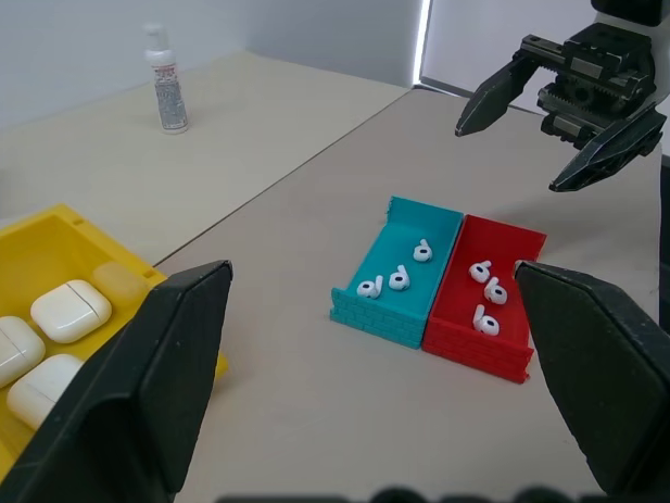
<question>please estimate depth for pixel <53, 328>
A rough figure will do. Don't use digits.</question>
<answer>Twenty-eight centimetres</answer>
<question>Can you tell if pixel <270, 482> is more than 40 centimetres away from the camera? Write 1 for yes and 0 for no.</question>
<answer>0</answer>
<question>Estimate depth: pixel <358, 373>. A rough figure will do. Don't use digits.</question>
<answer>Twenty-nine centimetres</answer>
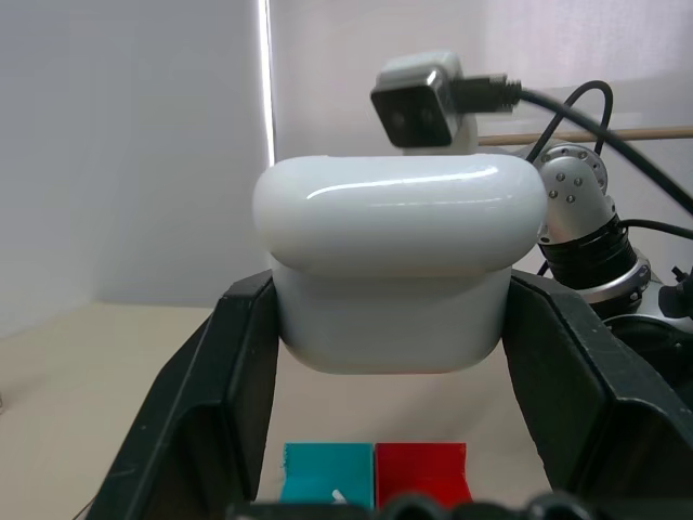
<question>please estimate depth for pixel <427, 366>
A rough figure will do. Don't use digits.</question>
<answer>Nine centimetres</answer>
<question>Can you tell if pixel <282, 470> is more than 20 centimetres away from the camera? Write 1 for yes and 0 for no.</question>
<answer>1</answer>
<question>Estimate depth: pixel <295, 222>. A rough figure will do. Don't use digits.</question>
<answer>Seven centimetres</answer>
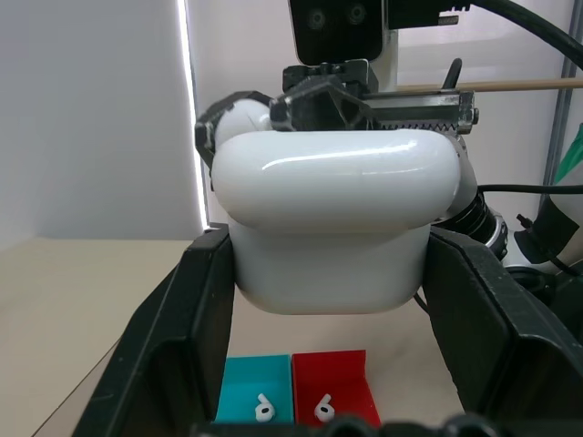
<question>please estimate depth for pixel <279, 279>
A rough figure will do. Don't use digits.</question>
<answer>Nine centimetres</answer>
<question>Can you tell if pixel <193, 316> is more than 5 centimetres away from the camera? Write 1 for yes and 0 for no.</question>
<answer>1</answer>
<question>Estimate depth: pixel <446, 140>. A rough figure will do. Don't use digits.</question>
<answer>Seven centimetres</answer>
